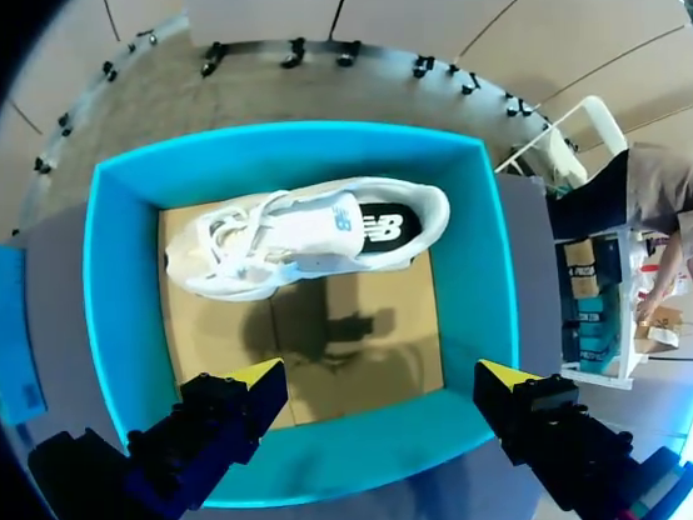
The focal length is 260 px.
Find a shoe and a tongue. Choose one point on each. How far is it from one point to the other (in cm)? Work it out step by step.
Shoe: at (262, 243), depth ≈ 19.8 cm
Tongue: at (320, 226), depth ≈ 22.3 cm
Gap in the image plane ≈ 4.7 cm
Depth gap = 22.3 - 19.8 = 2.5 cm
Distance = √(gap in the image plane² + depth gap²) = √(4.7² + 2.5²) = 5.3 cm
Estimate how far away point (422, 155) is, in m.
0.252
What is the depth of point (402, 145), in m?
0.226
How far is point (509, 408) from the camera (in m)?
0.077
